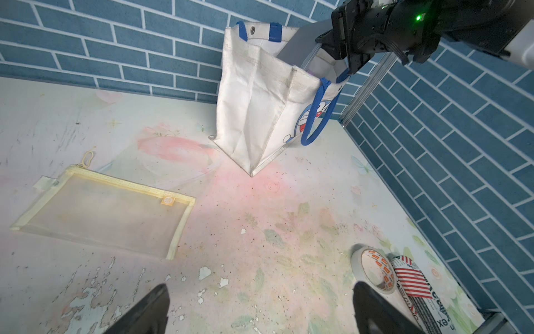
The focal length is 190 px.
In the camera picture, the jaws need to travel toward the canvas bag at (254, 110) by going up.
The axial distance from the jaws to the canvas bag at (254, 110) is 35 cm.
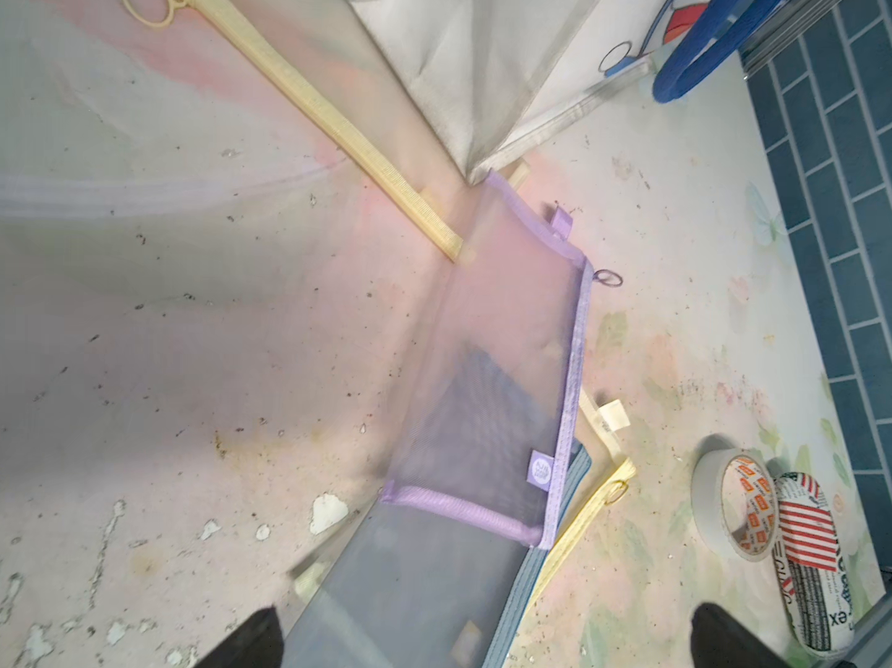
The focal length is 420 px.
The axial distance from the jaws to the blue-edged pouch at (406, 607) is 9 cm.
